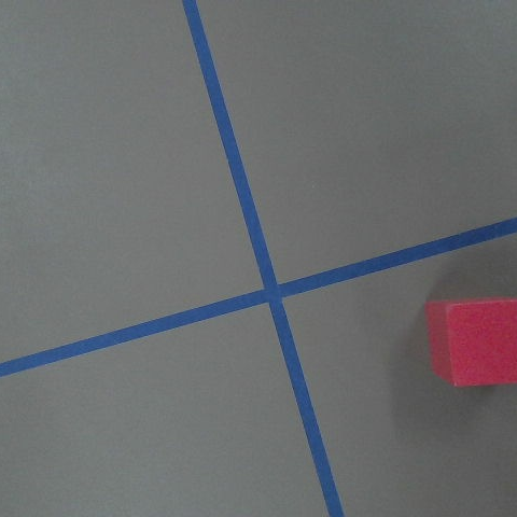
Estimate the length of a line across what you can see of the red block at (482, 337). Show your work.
Physical span ≈ 5.1 cm
Edge pixels: (480, 298), (485, 384)
Apparent span = √((485 − 480)² + (384 − 298)²) = 86 px
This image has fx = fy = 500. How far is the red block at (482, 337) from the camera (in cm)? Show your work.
Distance from the camera = focal length × physical span ÷ apparent span = 500 × 5.1 ÷ 86 = 29.7 cm
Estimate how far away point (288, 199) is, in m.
0.365
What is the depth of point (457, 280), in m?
0.350
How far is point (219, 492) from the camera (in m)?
0.367
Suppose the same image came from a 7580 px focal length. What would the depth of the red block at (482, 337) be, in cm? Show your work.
Distance from the camera = focal length × physical span ÷ apparent span = 7580 × 5.1 ÷ 86 = 449.5 cm
